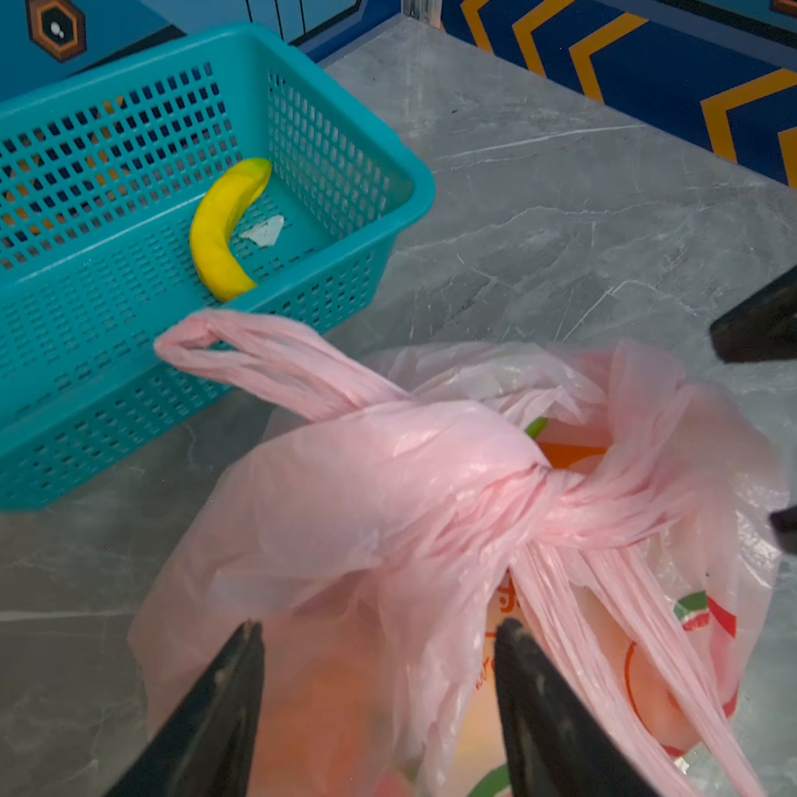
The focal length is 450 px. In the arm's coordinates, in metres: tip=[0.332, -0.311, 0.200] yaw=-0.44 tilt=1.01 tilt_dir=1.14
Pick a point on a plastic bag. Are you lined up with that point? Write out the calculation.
Plastic bag: pixel (358, 535)
Where the gripper would land if lowered straight down: (378, 657)
Gap right in the image ≈ -0.005 m
Gap up in the image ≈ 0.029 m
Image right, in the arm's axes = (cos(yaw), sin(yaw)) = (cos(-0.44), sin(-0.44)) = (0.905, -0.426)
Image up, in the arm's axes = (-sin(yaw), cos(yaw)) = (0.426, 0.905)
Move = gap right · image right + gap up · image up = -0.005 · (0.905, -0.426) + 0.029 · (0.426, 0.905) = (0.008, 0.028) m
Goal = tip + move = (0.332, -0.311) + (0.008, 0.028) = (0.340, -0.283) m
Distance to move = √(0.008² + 0.028²) = 0.029 m
Lined up (within 0.02 m)? 0.029 ≥ 0.02, so no
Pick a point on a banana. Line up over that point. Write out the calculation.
Banana: pixel (234, 192)
Where the gripper would land if lowered straight down: (378, 657)
Gap right in the image ≈ -0.123 m
Gap up in the image ≈ 0.331 m
Image right, in the arm's axes = (cos(yaw), sin(yaw)) = (cos(-0.44), sin(-0.44)) = (0.905, -0.426)
Image up, in the arm's axes = (-sin(yaw), cos(yaw)) = (0.426, 0.905)
Move = gap right · image right + gap up · image up = -0.123 · (0.905, -0.426) + 0.331 · (0.426, 0.905) = (0.030, 0.352) m
Goal = tip + move = (0.332, -0.311) + (0.030, 0.352) = (0.362, 0.041) m
Distance to move = √(0.030² + 0.352²) = 0.353 m
Lined up before the move (within 0.02 m)? 0.353 ≥ 0.02, so no
